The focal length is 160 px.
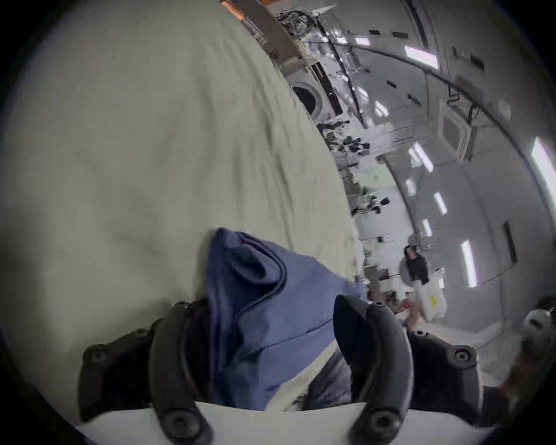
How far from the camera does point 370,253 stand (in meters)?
4.977

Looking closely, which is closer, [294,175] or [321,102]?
[294,175]

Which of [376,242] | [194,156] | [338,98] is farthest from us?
[376,242]

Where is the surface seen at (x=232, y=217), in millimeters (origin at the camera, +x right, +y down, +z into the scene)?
(-35, -4, 123)

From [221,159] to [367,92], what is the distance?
8906 millimetres

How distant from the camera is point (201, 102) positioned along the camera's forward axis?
0.108 metres

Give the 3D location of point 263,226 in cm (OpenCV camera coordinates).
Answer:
(-1.5, 0.3, 15.9)

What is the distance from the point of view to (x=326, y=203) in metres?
0.462

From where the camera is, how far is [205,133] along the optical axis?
4.31 inches

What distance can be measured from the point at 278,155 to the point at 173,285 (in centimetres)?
21.0

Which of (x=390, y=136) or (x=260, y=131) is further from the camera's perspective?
(x=390, y=136)

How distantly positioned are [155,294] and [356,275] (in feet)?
2.617

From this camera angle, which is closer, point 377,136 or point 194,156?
point 194,156

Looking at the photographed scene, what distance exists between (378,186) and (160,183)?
5.777m

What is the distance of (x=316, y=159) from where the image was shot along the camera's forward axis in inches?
19.14

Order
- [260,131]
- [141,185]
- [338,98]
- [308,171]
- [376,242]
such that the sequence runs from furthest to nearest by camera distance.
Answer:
[376,242] → [338,98] → [308,171] → [260,131] → [141,185]

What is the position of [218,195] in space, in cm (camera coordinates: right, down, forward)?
(-4.3, -2.0, 11.4)

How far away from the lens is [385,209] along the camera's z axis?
14.719ft

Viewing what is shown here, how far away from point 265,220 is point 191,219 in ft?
0.273

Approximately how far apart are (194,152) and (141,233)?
66 mm

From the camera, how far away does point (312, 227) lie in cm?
30.2

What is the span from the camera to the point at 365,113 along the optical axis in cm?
610.8

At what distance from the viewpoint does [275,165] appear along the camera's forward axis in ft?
0.686
